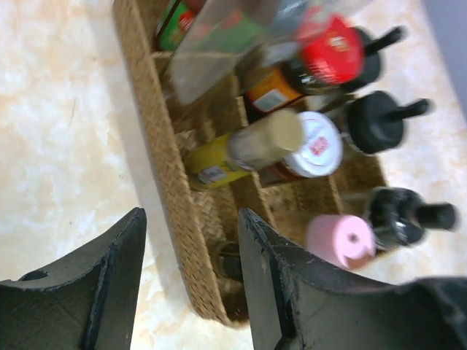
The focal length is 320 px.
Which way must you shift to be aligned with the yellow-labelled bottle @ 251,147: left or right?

right

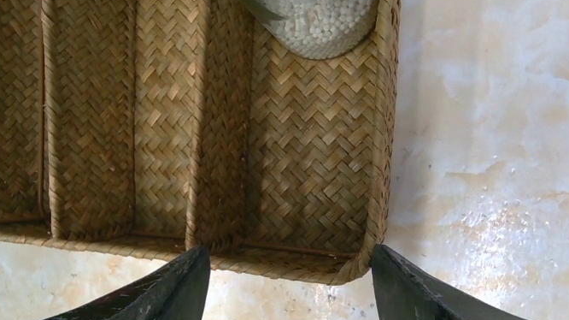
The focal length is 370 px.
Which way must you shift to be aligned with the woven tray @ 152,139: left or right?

left

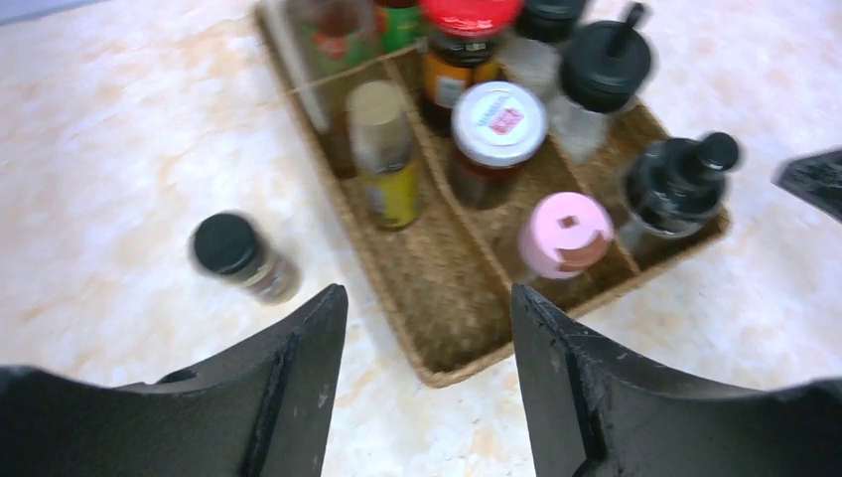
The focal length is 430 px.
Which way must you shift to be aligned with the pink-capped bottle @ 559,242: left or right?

right

